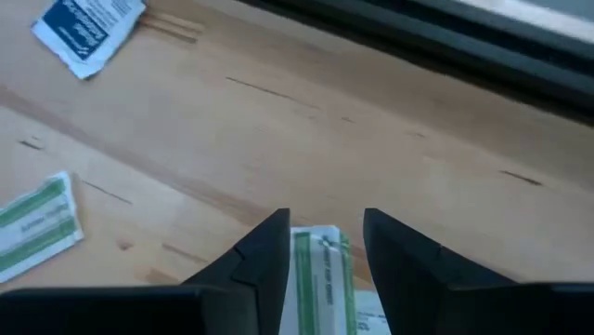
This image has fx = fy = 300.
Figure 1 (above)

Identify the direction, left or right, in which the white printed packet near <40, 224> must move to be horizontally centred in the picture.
right

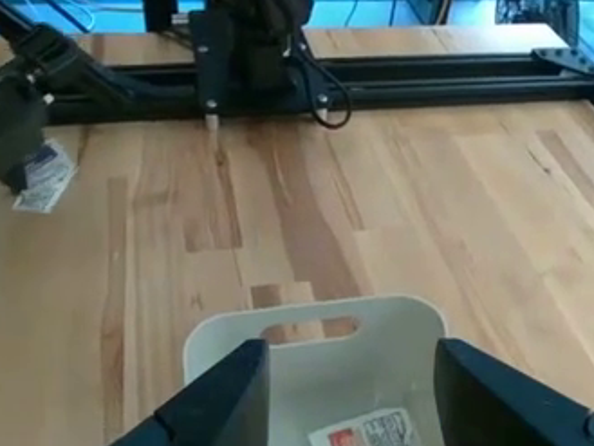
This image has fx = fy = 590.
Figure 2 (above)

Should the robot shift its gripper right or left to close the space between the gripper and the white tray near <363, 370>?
right

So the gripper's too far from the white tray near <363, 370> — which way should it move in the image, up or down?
down

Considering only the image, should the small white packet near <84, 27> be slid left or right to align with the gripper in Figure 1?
right

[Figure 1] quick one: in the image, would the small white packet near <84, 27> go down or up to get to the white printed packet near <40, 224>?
down

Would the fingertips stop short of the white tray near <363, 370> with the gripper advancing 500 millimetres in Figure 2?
no

